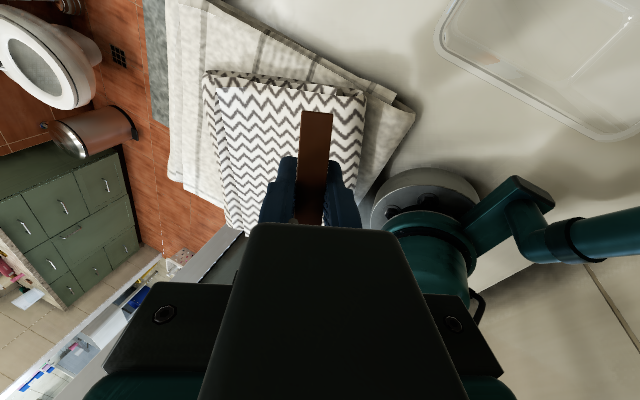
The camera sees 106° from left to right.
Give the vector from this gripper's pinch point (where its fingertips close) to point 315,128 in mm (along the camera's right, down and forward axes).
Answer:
(5, -16, -42)

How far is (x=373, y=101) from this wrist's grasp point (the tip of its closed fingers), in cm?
15.9

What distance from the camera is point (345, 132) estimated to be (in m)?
0.268

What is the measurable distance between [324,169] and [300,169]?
0.013 meters

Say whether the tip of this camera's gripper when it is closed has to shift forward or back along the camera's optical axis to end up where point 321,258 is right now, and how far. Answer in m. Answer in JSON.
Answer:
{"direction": "back", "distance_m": 0.124}

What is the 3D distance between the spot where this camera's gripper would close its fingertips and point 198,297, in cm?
12.0

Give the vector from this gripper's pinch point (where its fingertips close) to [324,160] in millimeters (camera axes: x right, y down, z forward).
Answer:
(9, 0, -37)

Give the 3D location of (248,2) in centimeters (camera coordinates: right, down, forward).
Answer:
(-8.6, -23.7, 29.2)

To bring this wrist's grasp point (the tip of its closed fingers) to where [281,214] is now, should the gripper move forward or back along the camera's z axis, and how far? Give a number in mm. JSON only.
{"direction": "back", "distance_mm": 62}

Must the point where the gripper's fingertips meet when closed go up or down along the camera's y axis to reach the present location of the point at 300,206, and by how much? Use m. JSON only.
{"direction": "down", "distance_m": 0.025}

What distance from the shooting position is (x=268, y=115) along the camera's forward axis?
0.296 metres

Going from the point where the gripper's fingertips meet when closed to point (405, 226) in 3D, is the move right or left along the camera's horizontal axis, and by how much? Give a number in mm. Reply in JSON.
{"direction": "right", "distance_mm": 105}

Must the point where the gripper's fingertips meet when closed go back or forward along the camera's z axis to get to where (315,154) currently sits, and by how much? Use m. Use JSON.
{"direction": "back", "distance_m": 0.038}

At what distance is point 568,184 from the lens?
0.288 meters

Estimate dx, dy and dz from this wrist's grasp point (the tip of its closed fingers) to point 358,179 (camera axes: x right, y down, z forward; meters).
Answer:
(0.061, -0.008, 0.171)

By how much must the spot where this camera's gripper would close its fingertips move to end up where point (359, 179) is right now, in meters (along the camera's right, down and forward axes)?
(0.062, -0.008, 0.171)

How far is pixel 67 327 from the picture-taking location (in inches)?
82.88

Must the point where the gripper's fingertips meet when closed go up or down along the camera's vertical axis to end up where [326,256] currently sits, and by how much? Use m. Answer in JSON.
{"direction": "down", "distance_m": 0.031}

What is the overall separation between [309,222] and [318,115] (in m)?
0.058

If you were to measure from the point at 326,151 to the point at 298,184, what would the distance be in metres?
0.023
